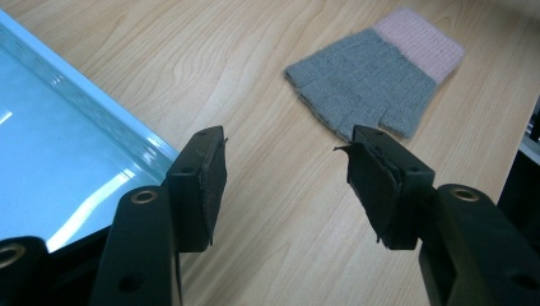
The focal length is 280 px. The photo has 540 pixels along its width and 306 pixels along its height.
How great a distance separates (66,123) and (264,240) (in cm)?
16.6

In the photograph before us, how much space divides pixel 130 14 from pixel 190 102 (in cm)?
10.4

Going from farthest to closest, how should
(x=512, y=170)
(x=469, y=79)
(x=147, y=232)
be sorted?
1. (x=469, y=79)
2. (x=512, y=170)
3. (x=147, y=232)

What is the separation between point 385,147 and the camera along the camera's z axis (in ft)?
0.30

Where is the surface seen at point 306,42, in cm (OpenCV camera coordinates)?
(3.4, -10.4, 26.1)

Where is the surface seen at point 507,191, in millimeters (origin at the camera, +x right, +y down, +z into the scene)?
(210, 34, 243)

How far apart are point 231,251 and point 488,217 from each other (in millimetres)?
157

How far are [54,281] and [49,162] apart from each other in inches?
6.53

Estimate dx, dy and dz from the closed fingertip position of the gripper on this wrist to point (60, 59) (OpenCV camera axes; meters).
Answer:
(-0.105, -0.040, 0.023)

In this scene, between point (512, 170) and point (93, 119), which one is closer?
point (93, 119)

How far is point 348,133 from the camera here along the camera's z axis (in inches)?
8.89

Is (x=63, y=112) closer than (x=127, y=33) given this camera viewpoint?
Yes

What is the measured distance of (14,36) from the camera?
0.13 metres

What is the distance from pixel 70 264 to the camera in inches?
2.56

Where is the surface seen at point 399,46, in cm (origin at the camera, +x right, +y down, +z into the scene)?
(12.9, -10.7, 27.5)

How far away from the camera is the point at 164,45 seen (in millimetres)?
238

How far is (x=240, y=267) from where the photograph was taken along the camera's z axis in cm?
18.7

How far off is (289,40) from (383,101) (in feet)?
0.34

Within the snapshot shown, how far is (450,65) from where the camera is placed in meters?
0.28

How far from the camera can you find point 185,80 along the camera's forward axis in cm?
22.9

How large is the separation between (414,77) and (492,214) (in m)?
0.23

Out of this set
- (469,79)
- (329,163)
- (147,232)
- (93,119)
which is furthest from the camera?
(469,79)

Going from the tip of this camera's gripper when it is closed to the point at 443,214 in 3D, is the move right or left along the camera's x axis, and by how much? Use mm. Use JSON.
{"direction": "right", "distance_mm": 38}

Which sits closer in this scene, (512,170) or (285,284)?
(285,284)

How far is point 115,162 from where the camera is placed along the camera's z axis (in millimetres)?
195

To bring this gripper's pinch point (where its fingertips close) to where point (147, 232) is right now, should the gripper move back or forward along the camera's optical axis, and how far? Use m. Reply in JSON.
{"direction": "back", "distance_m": 0.046}

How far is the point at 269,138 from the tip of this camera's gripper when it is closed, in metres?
0.12
